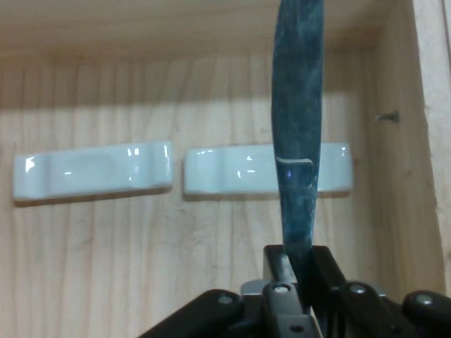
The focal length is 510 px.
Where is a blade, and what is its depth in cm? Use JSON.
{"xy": [297, 62], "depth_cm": 15.8}
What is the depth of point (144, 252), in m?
0.355
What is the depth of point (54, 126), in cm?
38.5
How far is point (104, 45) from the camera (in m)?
0.368
